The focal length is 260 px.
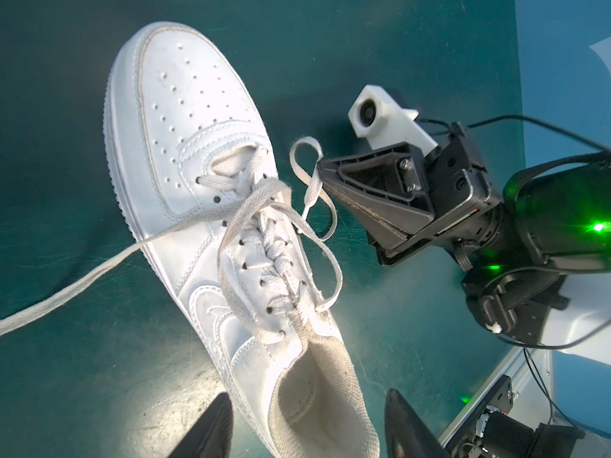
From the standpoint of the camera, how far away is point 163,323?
193 millimetres

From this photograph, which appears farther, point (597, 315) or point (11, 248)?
point (597, 315)

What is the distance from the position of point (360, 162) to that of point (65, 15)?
201mm

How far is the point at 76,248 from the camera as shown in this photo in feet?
0.557

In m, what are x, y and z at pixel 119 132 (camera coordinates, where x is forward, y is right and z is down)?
(0.154, -0.106, -0.051)

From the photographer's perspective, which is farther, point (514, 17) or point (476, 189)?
point (514, 17)

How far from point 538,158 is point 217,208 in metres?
0.603

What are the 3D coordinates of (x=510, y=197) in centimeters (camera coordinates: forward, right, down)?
(18.6, 14.7, -2.0)

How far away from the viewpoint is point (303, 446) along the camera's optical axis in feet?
0.523

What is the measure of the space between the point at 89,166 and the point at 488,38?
1.754ft

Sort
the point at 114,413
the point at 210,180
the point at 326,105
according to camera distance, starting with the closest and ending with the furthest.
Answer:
the point at 210,180
the point at 114,413
the point at 326,105

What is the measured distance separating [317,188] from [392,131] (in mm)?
105

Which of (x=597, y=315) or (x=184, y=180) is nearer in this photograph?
(x=184, y=180)

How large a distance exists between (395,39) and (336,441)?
1.226 ft

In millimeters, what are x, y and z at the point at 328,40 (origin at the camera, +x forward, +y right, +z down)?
(264, 23, -169)

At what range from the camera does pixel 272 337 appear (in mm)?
133

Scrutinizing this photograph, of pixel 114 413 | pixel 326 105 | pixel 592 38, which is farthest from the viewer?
pixel 592 38

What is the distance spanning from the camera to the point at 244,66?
0.732 ft

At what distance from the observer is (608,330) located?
7.07 inches

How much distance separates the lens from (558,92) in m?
0.454

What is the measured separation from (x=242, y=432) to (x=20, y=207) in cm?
22.2

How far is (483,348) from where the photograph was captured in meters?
0.434

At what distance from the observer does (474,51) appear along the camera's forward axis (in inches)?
15.53
